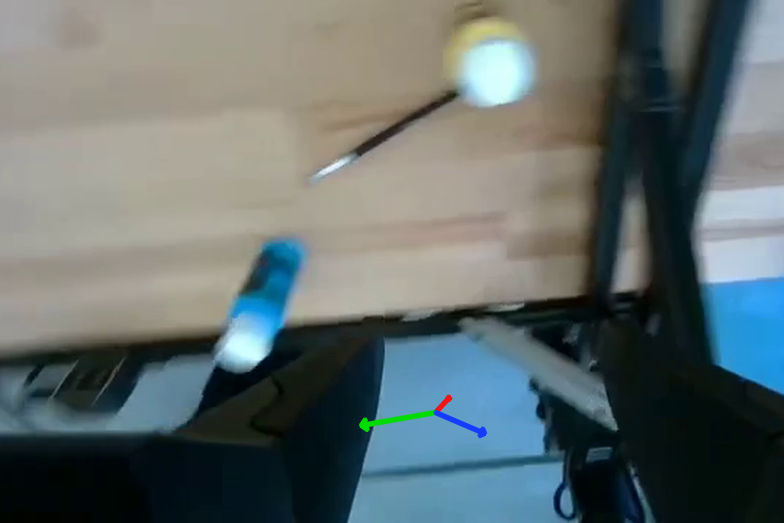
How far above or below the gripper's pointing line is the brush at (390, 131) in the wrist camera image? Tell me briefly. Move 2.5 cm up.
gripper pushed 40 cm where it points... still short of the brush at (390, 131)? no
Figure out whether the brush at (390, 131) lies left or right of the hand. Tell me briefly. I'd say left.
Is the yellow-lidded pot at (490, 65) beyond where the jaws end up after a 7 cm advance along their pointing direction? yes
